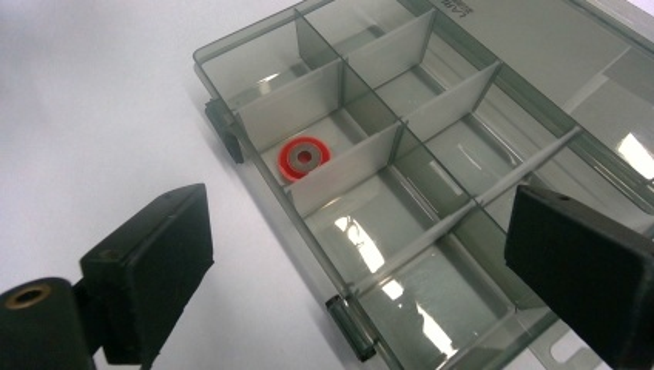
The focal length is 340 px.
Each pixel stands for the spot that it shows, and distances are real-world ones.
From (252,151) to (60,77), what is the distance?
174mm

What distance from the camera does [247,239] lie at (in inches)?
6.89

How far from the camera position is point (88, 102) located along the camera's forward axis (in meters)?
0.216

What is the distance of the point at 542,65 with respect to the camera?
0.715 feet

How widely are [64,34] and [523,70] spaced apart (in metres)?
0.322

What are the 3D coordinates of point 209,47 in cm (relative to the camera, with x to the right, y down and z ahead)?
(-6.2, -7.3, 17.7)

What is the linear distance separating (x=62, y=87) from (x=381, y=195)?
221 mm

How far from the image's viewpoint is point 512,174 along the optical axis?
14.0 cm

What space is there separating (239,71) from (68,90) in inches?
4.78

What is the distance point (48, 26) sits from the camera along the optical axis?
0.246m

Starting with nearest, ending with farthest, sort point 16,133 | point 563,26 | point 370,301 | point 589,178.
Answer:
point 370,301 → point 589,178 → point 16,133 → point 563,26

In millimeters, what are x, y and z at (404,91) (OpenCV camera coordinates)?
(50, -59, 212)

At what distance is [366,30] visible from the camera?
0.236 metres

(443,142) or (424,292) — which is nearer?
(424,292)

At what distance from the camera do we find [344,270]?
0.167 m

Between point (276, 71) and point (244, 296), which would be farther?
point (276, 71)

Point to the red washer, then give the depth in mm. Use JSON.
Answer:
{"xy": [304, 154], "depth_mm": 188}

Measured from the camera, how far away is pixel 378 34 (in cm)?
23.4
